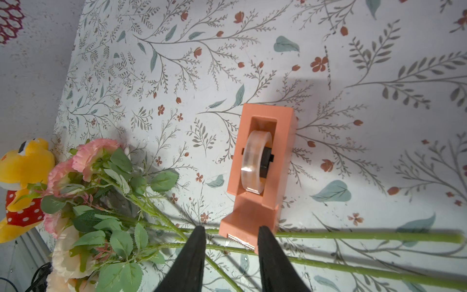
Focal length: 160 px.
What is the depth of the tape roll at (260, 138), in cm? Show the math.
Actual size ≈ 4.8 cm
Edge pixels: (250, 191), (261, 131)
Apparent size = √((261 − 250)² + (191 − 131)²) = 61 px
Depth = focal length × actual size ÷ apparent size = 160 × 4.8 ÷ 61 = 12.6 cm
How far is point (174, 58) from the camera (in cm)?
27.3
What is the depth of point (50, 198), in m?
0.283
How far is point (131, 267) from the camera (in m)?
0.229
